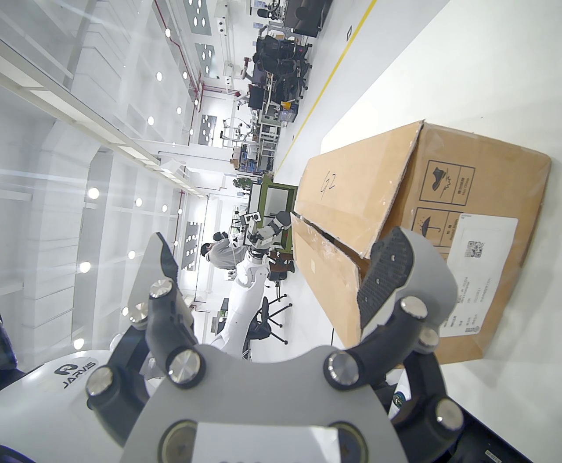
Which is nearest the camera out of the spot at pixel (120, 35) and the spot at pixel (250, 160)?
spot at pixel (120, 35)
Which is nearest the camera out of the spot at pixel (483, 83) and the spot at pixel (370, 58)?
spot at pixel (483, 83)
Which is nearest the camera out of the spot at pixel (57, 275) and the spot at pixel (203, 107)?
spot at pixel (57, 275)
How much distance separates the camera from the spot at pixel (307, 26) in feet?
10.0
